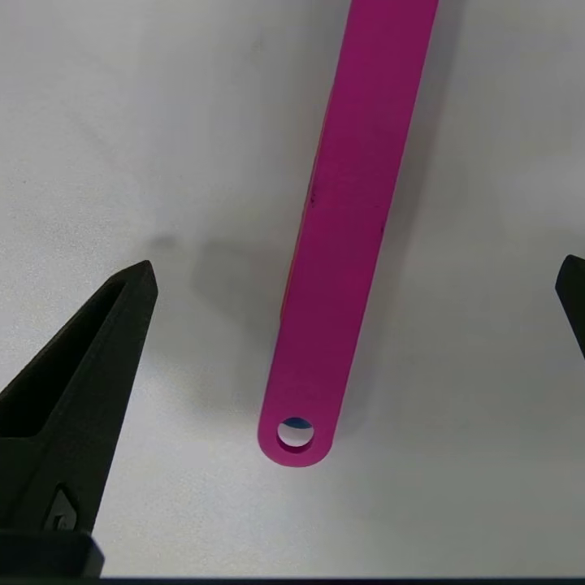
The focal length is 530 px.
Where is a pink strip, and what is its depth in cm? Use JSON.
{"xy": [357, 163], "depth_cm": 12.3}
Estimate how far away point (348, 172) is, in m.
0.12
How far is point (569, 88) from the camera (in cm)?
13.5
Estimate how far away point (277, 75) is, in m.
0.13
